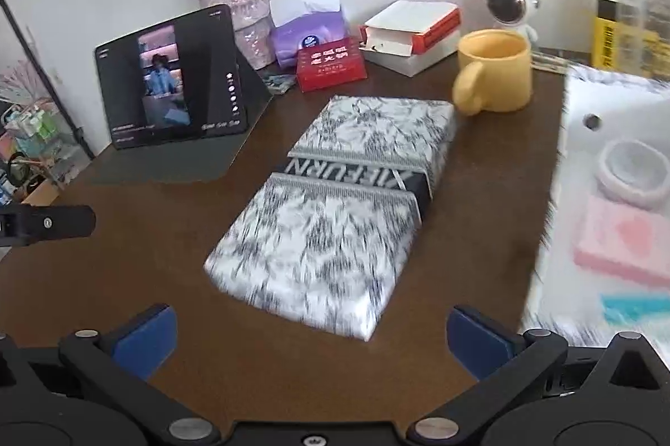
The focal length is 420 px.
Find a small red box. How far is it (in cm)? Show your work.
Position in the image: (335, 62)
Edge pixels: (296, 72), (362, 56)
Apparent size = sqrt((362 - 296)^2 + (72 - 56)^2) = 68 px
Physical size: about 10.2 cm
Depth = focal length * physical size / apparent size = 420 * 10.2 / 68 = 63.0 cm
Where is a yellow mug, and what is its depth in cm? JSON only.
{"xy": [492, 75], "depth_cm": 43.0}
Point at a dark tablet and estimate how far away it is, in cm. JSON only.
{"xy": [169, 80], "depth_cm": 58.0}
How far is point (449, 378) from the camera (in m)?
0.273
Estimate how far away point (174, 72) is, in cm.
57.2
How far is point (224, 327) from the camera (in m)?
0.361
